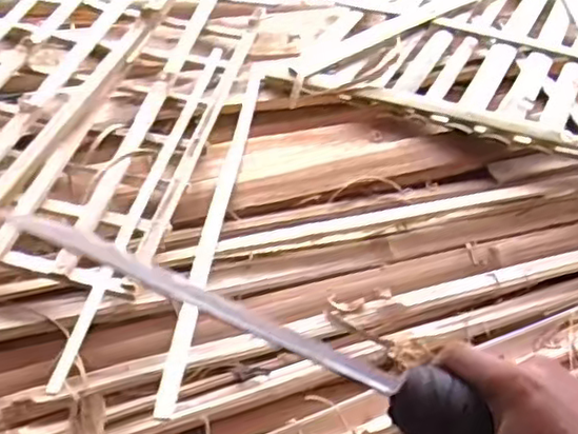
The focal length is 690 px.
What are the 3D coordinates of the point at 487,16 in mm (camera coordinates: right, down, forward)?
(291, -294, 989)

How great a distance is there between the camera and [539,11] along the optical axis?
3.248ft

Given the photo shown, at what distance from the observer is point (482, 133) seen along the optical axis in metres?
0.772

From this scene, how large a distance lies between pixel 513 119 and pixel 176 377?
1.534ft

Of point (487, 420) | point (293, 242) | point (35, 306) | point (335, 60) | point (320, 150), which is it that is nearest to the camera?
point (487, 420)

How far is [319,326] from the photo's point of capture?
2.193ft

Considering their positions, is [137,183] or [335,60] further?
[335,60]

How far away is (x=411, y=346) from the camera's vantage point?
64.8cm

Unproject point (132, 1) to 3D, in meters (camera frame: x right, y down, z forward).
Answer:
(-0.215, -0.299, 0.992)

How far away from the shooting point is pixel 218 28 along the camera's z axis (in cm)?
93.8

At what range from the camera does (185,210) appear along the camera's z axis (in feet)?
2.457

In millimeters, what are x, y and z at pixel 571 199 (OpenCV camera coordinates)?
(327, -20, 773)

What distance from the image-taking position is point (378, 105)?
82.1 centimetres

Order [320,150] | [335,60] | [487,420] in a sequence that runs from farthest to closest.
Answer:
[335,60]
[320,150]
[487,420]

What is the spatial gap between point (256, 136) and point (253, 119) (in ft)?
0.091

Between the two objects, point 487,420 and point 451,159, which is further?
point 451,159

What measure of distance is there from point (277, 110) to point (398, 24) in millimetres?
243

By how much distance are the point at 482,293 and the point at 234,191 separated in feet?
0.932

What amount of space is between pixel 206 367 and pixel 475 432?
0.325 m

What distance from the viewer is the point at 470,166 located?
0.783 m

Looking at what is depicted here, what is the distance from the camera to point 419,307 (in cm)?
68.2

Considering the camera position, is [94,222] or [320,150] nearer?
[94,222]

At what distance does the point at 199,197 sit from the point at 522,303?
35.8cm
